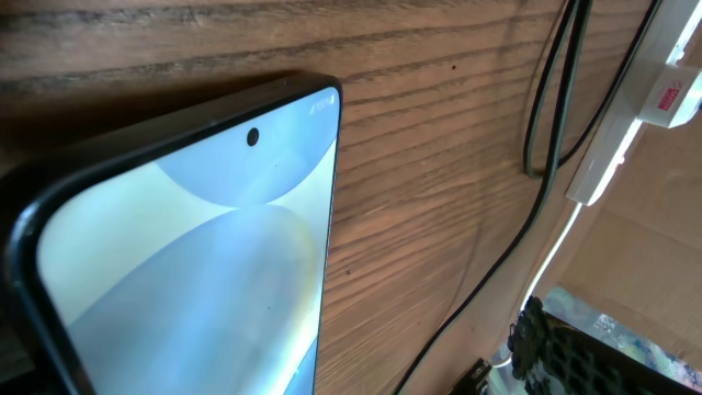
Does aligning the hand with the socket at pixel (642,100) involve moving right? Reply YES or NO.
YES
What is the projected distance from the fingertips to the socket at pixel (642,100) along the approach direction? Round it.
25 centimeters
